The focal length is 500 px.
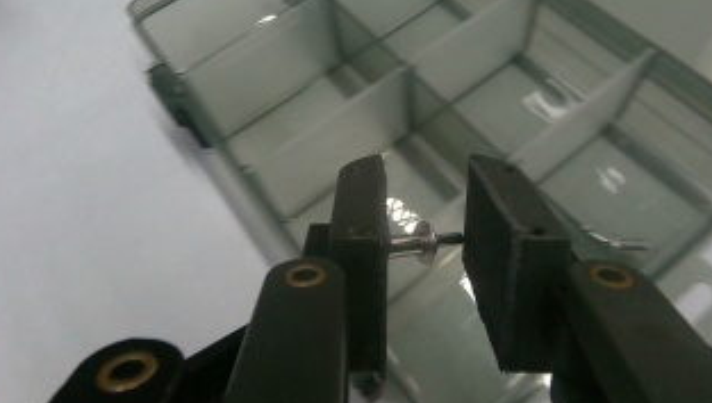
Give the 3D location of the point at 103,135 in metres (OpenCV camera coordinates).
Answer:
(-0.110, -0.029, 0.220)

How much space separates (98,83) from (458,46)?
169mm

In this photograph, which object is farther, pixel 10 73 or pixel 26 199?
pixel 10 73

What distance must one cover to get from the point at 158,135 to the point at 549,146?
6.29 inches

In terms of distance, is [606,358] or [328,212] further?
[328,212]

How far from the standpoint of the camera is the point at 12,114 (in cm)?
23.2

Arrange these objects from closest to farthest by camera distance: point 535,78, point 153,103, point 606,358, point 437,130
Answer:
point 606,358
point 437,130
point 535,78
point 153,103

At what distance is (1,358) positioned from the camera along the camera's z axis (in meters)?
0.18

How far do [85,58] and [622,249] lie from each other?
9.87 inches

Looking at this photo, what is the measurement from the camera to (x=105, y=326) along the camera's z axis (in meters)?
0.18

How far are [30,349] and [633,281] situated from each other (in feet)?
0.65

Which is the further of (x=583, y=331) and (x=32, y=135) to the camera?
(x=32, y=135)

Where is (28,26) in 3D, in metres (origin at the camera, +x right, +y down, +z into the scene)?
(-0.169, -0.091, 0.257)

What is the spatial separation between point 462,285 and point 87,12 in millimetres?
233

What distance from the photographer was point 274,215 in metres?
0.15

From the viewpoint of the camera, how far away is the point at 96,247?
0.646ft

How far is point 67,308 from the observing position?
188mm

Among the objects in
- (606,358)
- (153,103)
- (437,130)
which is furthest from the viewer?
(153,103)

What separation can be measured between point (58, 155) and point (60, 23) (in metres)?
0.08

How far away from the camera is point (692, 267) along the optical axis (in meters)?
0.16

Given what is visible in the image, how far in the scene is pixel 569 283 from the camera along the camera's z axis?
6.9 cm

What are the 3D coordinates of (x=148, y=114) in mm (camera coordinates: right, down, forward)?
(-91, -38, 221)

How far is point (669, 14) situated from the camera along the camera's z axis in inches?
8.06
